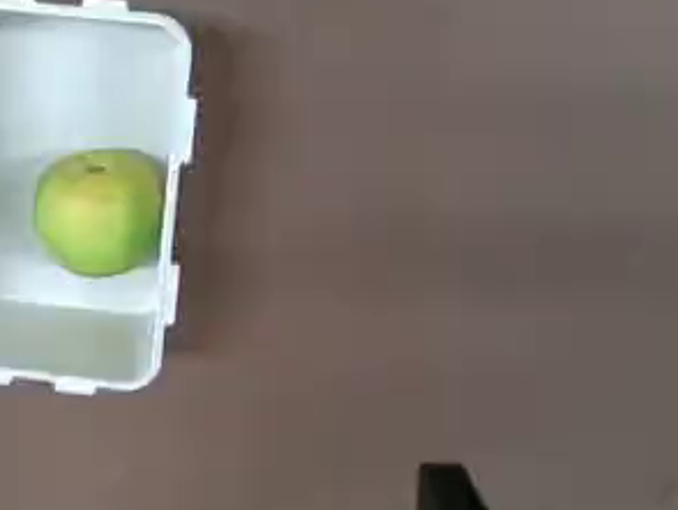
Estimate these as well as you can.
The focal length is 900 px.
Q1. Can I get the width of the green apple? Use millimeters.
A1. I'd say 74 millimeters.

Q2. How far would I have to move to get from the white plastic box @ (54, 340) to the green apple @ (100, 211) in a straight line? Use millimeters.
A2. I get 121 millimeters.

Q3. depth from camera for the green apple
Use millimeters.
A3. I'd estimate 502 millimeters.

